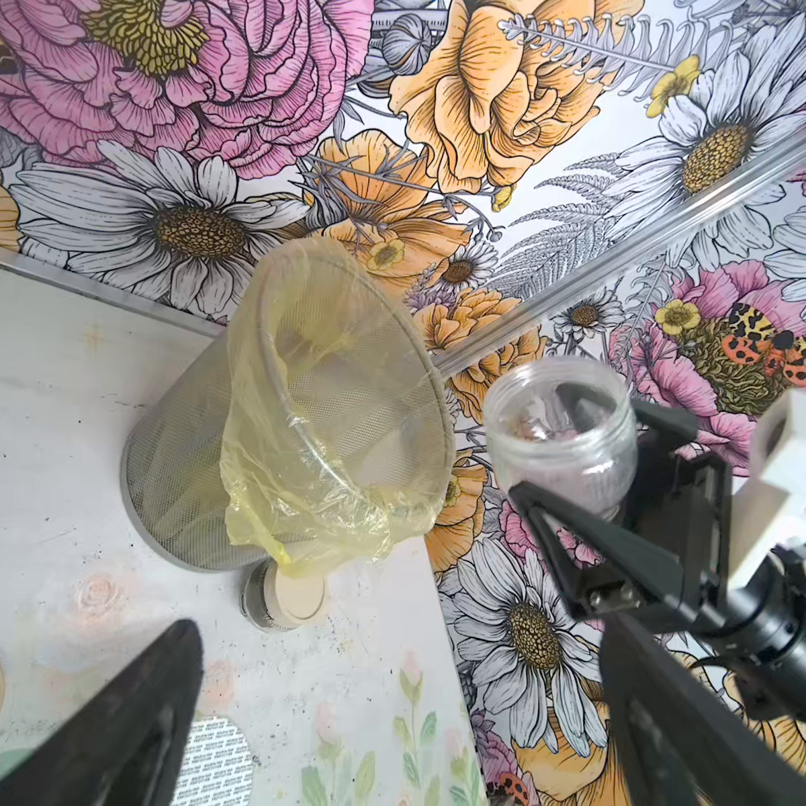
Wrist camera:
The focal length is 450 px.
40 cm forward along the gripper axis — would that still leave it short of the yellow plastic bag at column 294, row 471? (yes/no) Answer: No
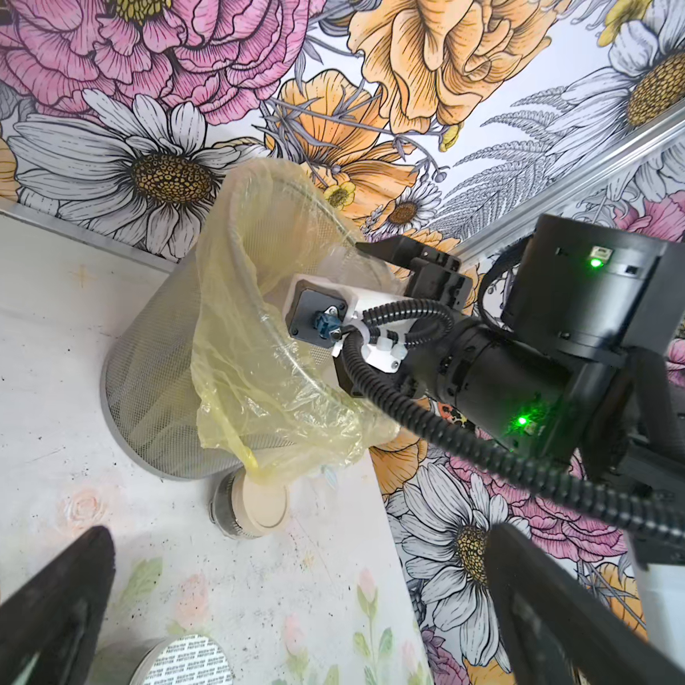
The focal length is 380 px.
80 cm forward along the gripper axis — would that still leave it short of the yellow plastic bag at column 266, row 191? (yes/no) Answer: No
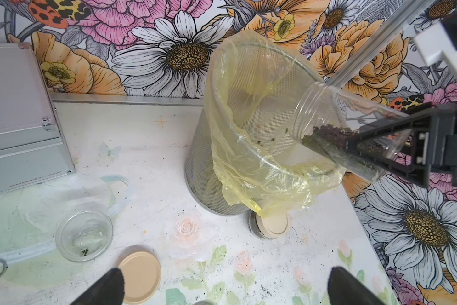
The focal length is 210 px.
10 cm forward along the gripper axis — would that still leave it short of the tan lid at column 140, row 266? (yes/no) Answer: Yes
